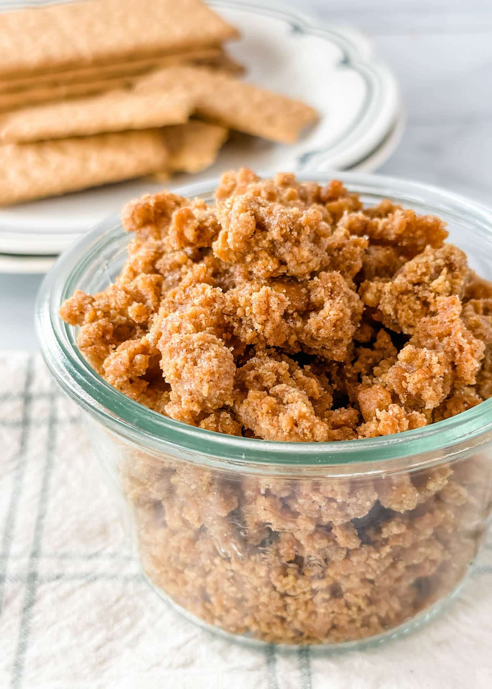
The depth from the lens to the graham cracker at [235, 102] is 14.5 in.
